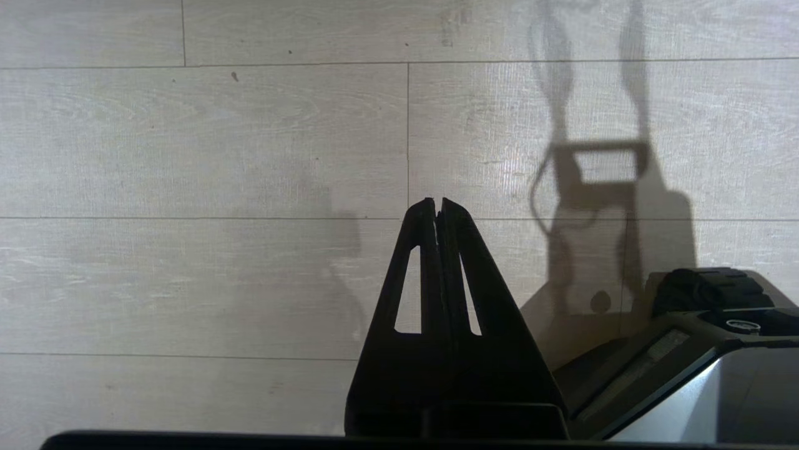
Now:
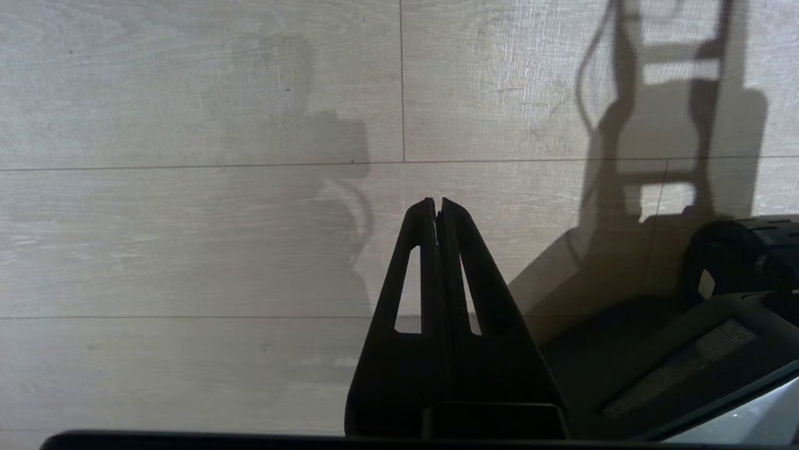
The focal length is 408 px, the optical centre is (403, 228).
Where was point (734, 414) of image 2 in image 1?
[677, 396]
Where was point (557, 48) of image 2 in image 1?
[529, 132]
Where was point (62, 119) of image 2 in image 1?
[133, 178]
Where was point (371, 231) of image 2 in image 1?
[378, 278]
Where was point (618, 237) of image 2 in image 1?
[593, 288]
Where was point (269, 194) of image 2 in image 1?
[293, 243]
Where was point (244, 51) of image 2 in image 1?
[286, 129]
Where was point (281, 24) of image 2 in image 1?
[317, 110]
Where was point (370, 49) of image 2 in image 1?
[383, 129]
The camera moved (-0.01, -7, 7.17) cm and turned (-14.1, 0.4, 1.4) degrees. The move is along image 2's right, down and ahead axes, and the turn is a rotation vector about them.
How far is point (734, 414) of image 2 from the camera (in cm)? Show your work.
Match in image 1: (677, 396)
Lens distortion: small
Corrected for the turn = (677, 396) rotated by (14.1, -0.4, -1.4) degrees = (658, 281)
Shift in y = 281 - 414 = -133 px
Pixels from centre = 281 - 228 = 53 px
Depth = (focal length × move down - pixels from centre × move ahead) / shift = (408 × (-7) - 53 × 7.17) / (-133) = (-2856 - 380.01) / (-133) = -3236.01 / (-133) = 24.3 cm
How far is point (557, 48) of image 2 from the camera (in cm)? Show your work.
Match in image 1: (529, 132)
Lens distortion: small
Corrected for the turn = (529, 132) rotated by (14.1, -0.4, -1.4) degrees = (534, 14)
Shift in y = 14 - 48 = -34 px
Pixels from centre = 14 - 228 = -214 px
Depth = (focal length × move down - pixels from centre × move ahead) / shift = (408 × (-7) - (-214) × 7.17) / (-34) = (-2856 - (-1534.38)) / (-34) = -1321.62 / (-34) = 38.9 cm
